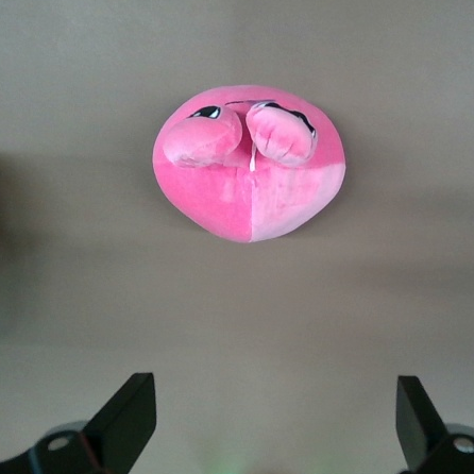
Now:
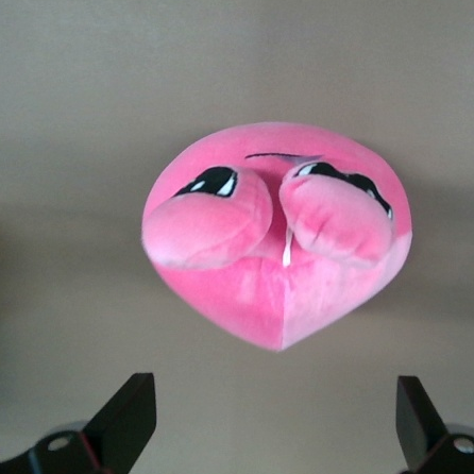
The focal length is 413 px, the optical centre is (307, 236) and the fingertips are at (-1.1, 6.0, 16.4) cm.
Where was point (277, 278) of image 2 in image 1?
[247, 180]
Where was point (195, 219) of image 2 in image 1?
[196, 129]
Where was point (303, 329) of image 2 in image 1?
[265, 220]
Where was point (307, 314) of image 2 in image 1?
[268, 207]
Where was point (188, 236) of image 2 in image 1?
[193, 138]
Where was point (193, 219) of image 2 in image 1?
[195, 129]
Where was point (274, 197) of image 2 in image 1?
[243, 122]
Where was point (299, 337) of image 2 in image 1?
[263, 228]
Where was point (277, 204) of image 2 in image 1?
[245, 127]
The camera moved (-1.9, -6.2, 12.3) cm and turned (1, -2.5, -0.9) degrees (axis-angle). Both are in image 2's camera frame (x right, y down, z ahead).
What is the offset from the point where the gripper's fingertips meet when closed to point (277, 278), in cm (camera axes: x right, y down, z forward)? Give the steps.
Same point in image 1: (247, 180)
Lens distortion: small
Corrected for the turn = (247, 180) rotated by (-1, 2.5, 0.9) degrees = (266, 187)
Disparity in y = 187 - 278 = -91 px
Pixels from centre = 187 - 236 = -49 px
Depth = (focal length × move down - pixels from centre × move ahead) / disparity = (413 × (-6.2) - (-49) × 12.3) / (-91) = (-2560.6 - (-602.7)) / (-91) = -1957.9 / (-91) = 21.5 cm
Right of the camera = (x - centre x) × depth / focal length = (277 - 307) × 21.5 / 413 = -1.6 cm
Down from the camera = (y - centre y) × depth / focal length = (278 - 236) × 21.5 / 413 = 2.2 cm
From the fingertips = (right, down, depth) - fingertips = (-1.6, 2.2, 21.5) - (-1.1, 6.0, 16.4) = (-0.5, -3.8, 5.1) cm
Would the fingertips close on that exact spot? no
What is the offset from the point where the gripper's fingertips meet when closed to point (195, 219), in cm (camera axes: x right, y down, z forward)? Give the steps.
Same point in image 1: (196, 129)
Lens distortion: small
Corrected for the turn = (196, 129) rotated by (-1, 2.5, 0.9) degrees = (217, 136)
Disparity in y = 136 - 219 = -83 px
Pixels from centre = 136 - 236 = -100 px
Depth = (focal length × move down - pixels from centre × move ahead) / disparity = (413 × (-6.2) - (-100) × 12.3) / (-83) = (-2560.6 - (-1230)) / (-83) = -1330.6 / (-83) = 16.0 cm
Right of the camera = (x - centre x) × depth / focal length = (195 - 307) × 16.0 / 413 = -4.3 cm
Down from the camera = (y - centre y) × depth / focal length = (219 - 236) × 16.0 / 413 = -0.7 cm
From the fingertips = (right, down, depth) - fingertips = (-4.3, -0.7, 16.0) - (-1.1, 6.0, 16.4) = (-3.2, -6.7, -0.4) cm
Would the fingertips close on that exact spot? no
